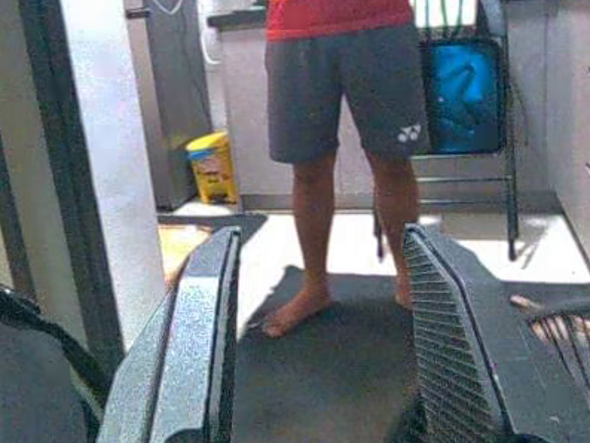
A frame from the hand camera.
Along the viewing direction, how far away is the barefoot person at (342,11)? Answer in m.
1.21 m
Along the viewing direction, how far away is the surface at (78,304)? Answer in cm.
108 cm
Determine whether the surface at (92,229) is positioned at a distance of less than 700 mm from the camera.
no
